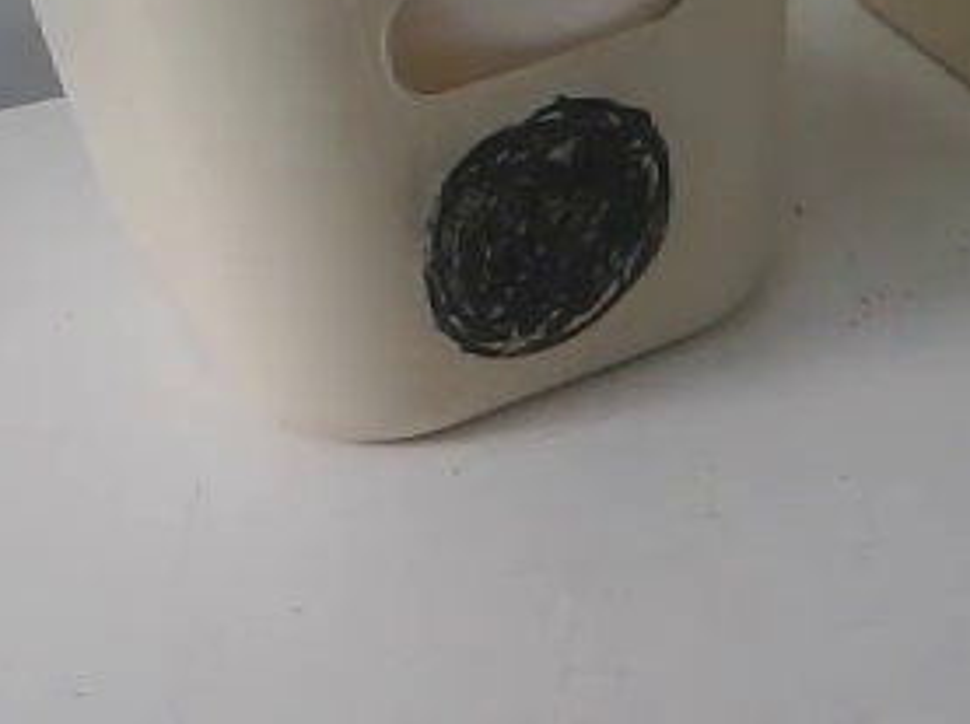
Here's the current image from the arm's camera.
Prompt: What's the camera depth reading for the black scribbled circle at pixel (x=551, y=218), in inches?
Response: I'd say 16.5in.

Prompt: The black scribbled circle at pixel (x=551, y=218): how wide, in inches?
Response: I'd put it at 2.7in.

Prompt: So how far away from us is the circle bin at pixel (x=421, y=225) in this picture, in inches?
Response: Roughly 16.0in from the viewpoint.

